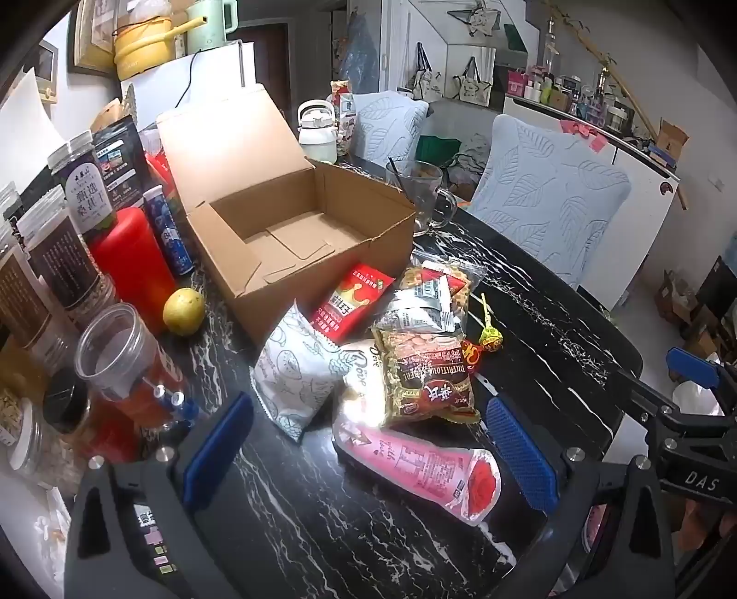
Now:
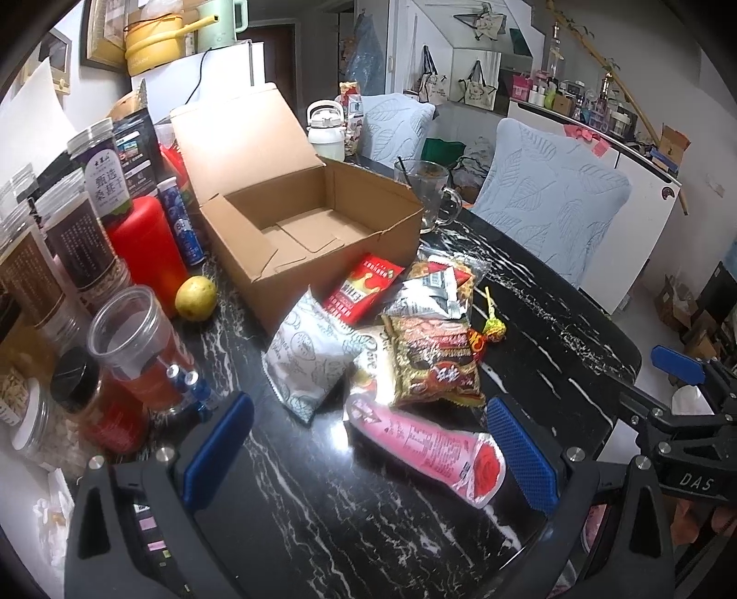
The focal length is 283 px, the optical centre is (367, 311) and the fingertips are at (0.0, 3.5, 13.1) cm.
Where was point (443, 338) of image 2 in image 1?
[435, 354]
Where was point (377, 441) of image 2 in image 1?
[366, 464]
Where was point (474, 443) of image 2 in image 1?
[469, 460]
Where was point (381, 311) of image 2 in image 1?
[371, 324]
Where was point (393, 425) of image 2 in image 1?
[383, 446]
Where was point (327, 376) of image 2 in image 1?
[315, 395]
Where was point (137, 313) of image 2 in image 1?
[123, 330]
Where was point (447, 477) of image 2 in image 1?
[439, 497]
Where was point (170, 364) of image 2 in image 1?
[156, 384]
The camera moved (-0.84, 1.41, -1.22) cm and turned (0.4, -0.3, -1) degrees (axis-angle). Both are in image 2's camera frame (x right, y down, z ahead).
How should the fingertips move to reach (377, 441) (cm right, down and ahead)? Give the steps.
Same point in image 1: (366, 464)
Lens distortion: too large to triangulate
Estimated depth ~ 19.2 cm
Right of the camera ~ 0.7 cm
Down from the camera ~ 9.5 cm
From the fingertips = (right, down, depth) - fingertips = (0.7, 9.5, 19.2) - (0.0, 3.5, 13.1) = (0.7, 6.0, 6.1) cm
Would closing now pinch that exact spot? no
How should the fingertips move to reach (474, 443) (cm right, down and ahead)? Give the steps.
Same point in image 1: (469, 460)
Lens distortion: too large to triangulate
Estimated depth ~ 22.0 cm
Right of the camera ~ 9.5 cm
Down from the camera ~ 11.8 cm
From the fingertips = (right, down, depth) - fingertips = (9.5, 11.8, 22.0) - (0.0, 3.5, 13.1) = (9.5, 8.3, 8.9) cm
Would closing now pinch that exact spot? no
